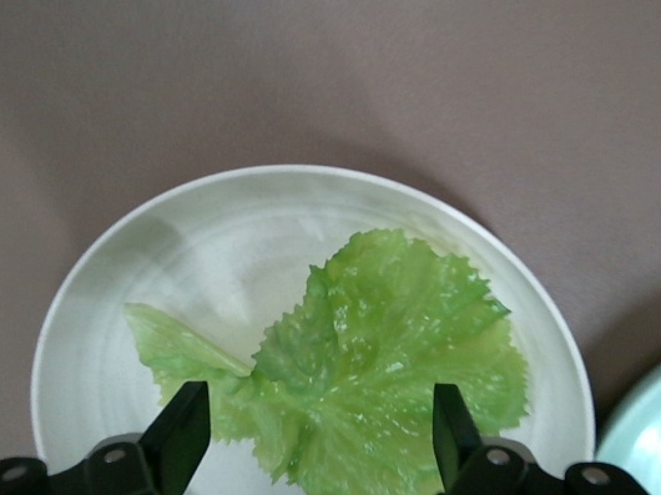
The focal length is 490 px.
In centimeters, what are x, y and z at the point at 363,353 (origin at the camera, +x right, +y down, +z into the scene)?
(1.4, 4.3, 19.6)

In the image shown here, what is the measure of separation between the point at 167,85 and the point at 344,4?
78mm

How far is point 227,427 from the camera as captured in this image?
0.707 ft

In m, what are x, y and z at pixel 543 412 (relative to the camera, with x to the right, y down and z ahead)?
(0.085, 0.066, 0.190)

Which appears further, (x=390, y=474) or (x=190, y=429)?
(x=390, y=474)

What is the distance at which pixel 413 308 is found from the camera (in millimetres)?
188

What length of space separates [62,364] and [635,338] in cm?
23.8

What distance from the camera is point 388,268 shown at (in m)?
0.186

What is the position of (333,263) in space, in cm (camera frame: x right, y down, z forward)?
(0.1, 0.6, 19.1)

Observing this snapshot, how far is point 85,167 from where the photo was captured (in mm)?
209

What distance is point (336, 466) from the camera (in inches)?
8.31

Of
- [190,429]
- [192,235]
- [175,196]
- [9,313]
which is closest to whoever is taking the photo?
[190,429]

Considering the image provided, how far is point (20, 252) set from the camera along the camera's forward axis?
0.730 feet

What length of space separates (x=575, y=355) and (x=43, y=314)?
22.9 cm

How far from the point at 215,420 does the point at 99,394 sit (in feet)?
0.170

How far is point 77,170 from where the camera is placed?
21.0 centimetres

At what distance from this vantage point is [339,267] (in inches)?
7.50

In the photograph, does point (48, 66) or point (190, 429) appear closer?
point (190, 429)

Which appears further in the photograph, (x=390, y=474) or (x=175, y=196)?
(x=390, y=474)

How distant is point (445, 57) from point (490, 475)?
0.144m

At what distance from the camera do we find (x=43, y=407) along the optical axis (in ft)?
0.668

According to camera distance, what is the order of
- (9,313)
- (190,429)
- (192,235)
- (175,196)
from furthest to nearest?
(9,313) → (192,235) → (175,196) → (190,429)

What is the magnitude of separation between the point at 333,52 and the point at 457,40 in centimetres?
4.7
